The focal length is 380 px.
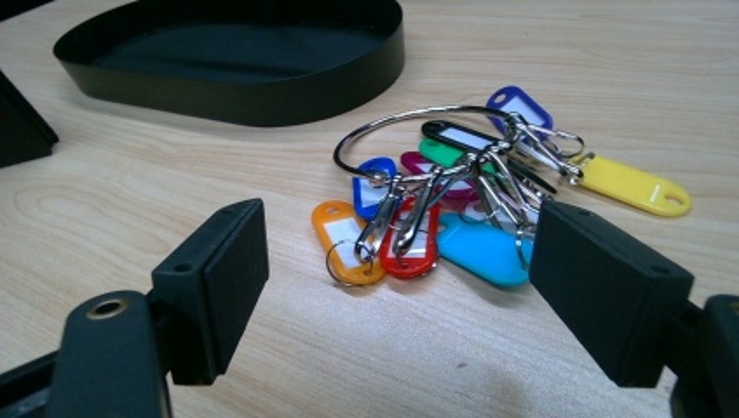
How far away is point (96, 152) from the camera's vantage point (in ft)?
0.777

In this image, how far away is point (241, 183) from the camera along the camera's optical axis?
0.650ft

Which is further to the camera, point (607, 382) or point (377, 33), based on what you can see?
point (377, 33)

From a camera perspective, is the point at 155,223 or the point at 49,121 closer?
the point at 155,223

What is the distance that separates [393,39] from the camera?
0.764 ft

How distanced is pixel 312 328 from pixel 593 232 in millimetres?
97

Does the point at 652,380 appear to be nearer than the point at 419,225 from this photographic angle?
Yes

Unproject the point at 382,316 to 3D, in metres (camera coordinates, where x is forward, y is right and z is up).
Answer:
(0.136, 0.005, -0.039)

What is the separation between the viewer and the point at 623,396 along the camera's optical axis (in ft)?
0.361

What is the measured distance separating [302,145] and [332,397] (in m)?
0.138

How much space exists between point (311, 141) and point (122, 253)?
0.356ft

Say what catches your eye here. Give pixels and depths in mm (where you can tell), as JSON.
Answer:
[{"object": "black oval tray", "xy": [262, 108], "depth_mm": 223}, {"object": "wire ring", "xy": [413, 114]}]

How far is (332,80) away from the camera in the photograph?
0.216 m

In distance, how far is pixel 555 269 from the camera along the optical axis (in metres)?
0.087

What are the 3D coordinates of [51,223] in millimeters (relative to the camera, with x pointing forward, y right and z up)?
(194, -164, -8)

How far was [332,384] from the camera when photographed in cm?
12.2

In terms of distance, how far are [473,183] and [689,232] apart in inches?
3.33

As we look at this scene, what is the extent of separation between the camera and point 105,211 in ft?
0.642
